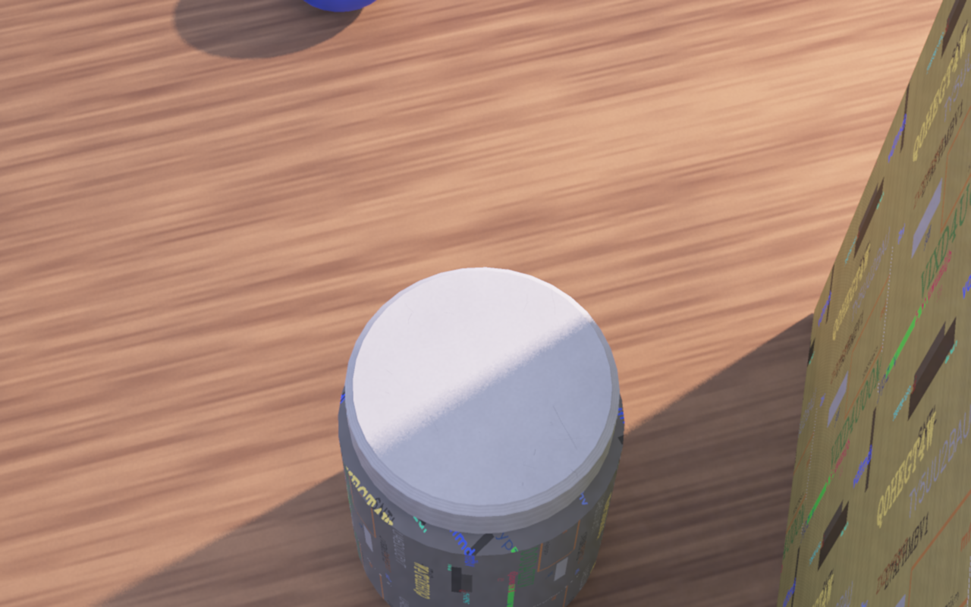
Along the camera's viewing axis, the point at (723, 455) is 46.8 cm out.
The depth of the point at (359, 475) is 38.1 cm.
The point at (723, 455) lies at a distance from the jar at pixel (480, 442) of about 12.4 cm.
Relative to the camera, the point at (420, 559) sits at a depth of 38.6 cm.
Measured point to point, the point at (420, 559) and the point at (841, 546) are 9.9 cm apart.
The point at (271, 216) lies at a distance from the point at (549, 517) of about 17.1 cm.
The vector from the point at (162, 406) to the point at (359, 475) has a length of 11.3 cm.
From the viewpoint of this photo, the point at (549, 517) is 37.5 cm away.
